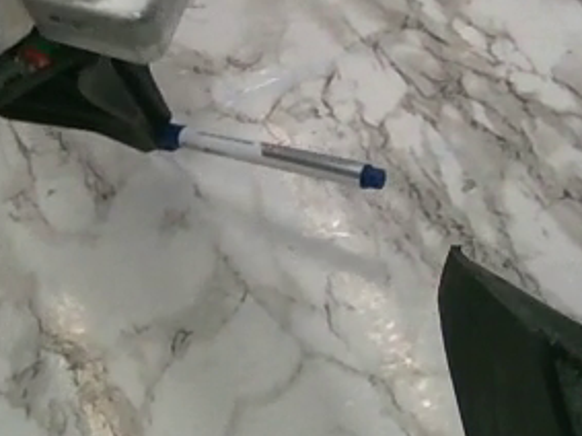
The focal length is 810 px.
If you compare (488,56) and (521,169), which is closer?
(521,169)

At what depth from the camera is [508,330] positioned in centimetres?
11.7

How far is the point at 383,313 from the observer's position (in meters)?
0.36

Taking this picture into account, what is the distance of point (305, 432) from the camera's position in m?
0.35

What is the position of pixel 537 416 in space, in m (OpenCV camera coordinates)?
(0.031, 0.025, 0.106)

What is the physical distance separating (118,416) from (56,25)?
0.20m

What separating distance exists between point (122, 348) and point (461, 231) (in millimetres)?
164

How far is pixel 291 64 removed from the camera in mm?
425

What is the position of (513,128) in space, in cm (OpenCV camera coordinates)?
(10.6, -4.3, 39.1)

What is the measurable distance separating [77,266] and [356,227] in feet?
0.45

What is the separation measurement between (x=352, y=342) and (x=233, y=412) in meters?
0.06

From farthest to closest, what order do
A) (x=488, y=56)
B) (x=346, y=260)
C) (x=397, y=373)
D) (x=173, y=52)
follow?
(x=173, y=52), (x=488, y=56), (x=346, y=260), (x=397, y=373)

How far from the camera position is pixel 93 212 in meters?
0.41

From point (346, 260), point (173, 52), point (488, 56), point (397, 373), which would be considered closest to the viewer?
point (397, 373)

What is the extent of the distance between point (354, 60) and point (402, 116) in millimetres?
42

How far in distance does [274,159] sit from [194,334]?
8.8 cm

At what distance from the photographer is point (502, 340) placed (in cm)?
12.0

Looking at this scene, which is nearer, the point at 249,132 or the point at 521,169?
the point at 521,169

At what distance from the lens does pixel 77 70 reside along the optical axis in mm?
291

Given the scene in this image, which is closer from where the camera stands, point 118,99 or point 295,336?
point 118,99

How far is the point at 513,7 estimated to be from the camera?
1.379 feet

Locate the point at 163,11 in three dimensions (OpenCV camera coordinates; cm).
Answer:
(-3.5, -5.7, 21.9)

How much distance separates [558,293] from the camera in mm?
356
